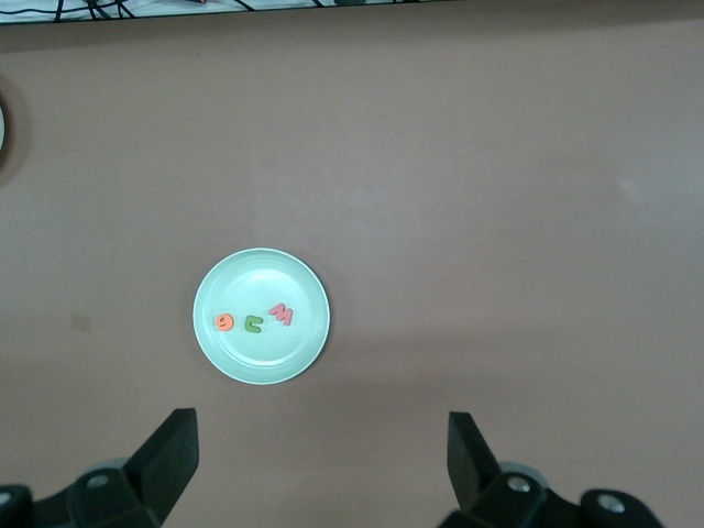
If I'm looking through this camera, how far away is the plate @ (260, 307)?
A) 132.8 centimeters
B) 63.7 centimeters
B
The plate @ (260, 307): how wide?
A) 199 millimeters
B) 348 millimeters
A
